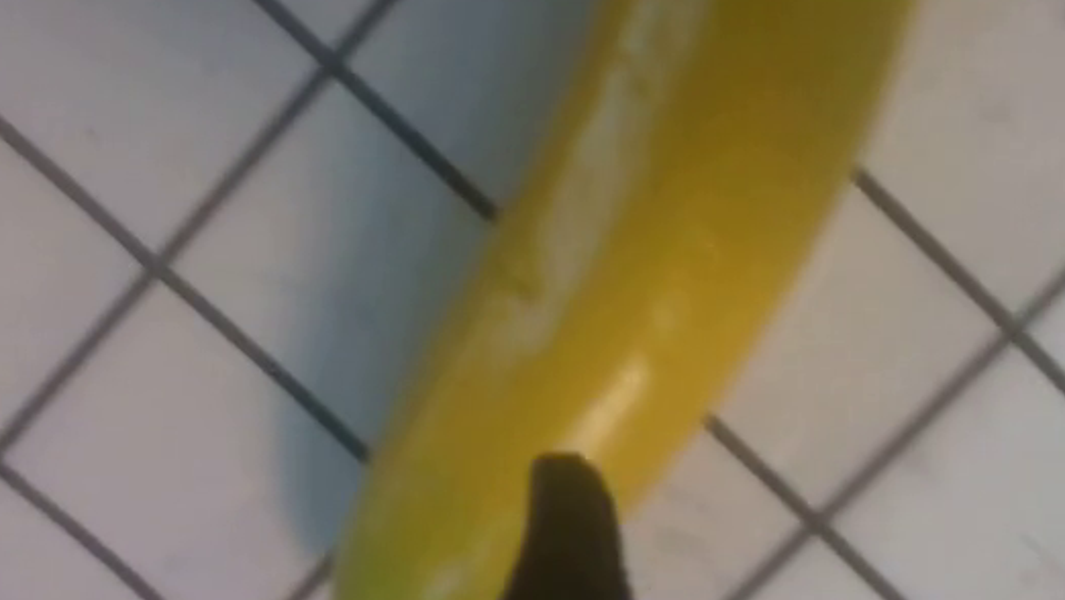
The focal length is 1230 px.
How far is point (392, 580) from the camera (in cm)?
17.8
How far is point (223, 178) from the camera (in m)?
0.19
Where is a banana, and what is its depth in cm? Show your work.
Position in the image: (670, 213)
Edges: (525, 186), (781, 294)
Apparent size = √((781 - 525)² + (294 - 186)²) = 278 px
True size ≈ 3.8 cm
Distance = focal length · true size / apparent size = 1230 · 3.8 / 278 = 16.8 cm
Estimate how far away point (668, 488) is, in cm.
19.7
